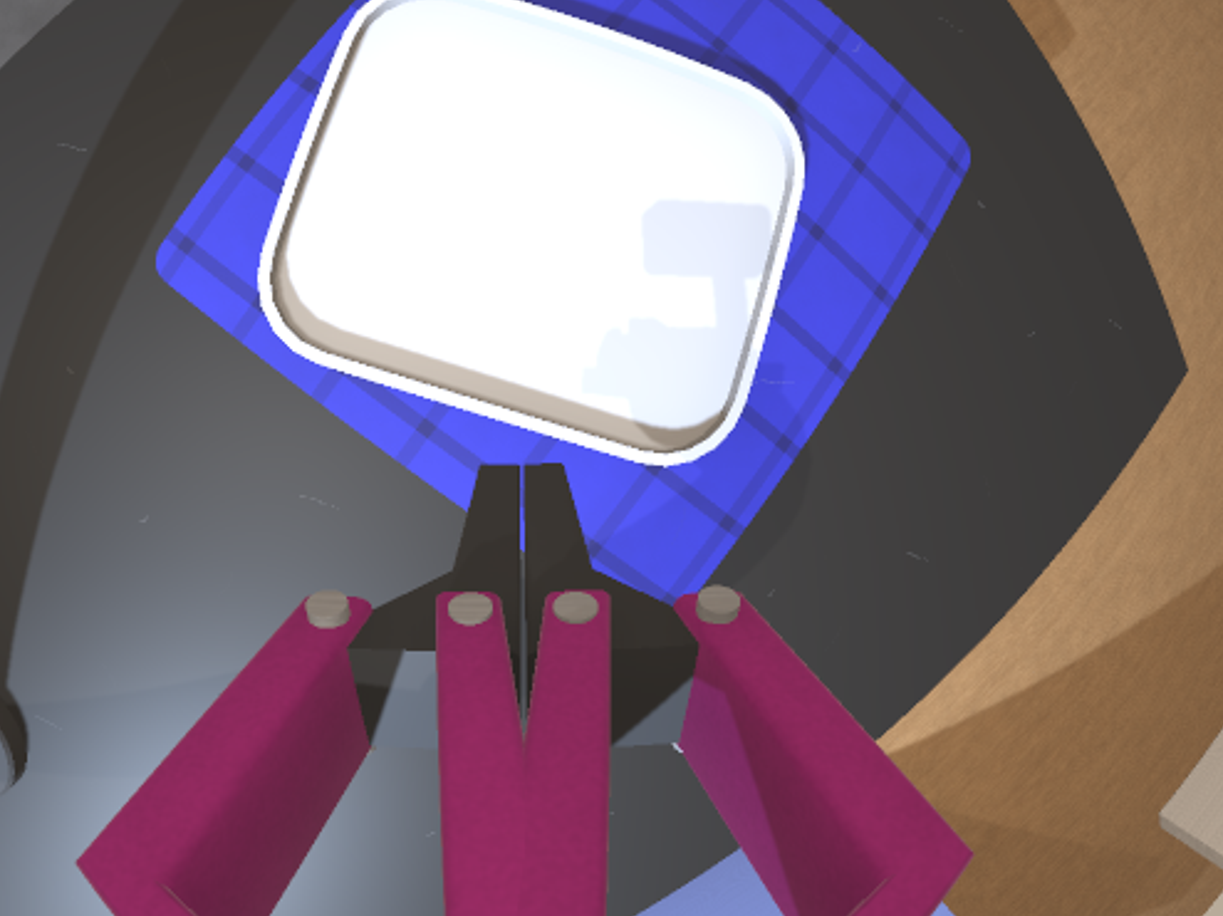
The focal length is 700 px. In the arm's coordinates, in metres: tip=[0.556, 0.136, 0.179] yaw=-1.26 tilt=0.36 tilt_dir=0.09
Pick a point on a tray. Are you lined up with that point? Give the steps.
Tray: at (535, 224)
Spot straight below the gripper: (481, 405)
Error right in the picture ≈ 0.030 m
Error up in the picture ≈ 0.092 m
Picture right, in the arm's axes = (cos(yaw), sin(yaw)) = (cos(-1.26), sin(-1.26)) = (0.306, -0.952)
Picture up, in the arm's axes = (-sin(yaw), cos(yaw)) = (0.952, 0.306)
Move = error right × picture right + error up × picture up = 0.030 × (0.306, -0.952) + 0.092 × (0.952, 0.306) = (0.097, 0.000) m
Goal = tip + move = (0.556, 0.136) + (0.097, 0.000) = (0.653, 0.136) m
Length of the move = √(0.097² + 0.000²) = 0.097 m
Lined up (within 0.02 m)? 0.097 ≥ 0.02, so no
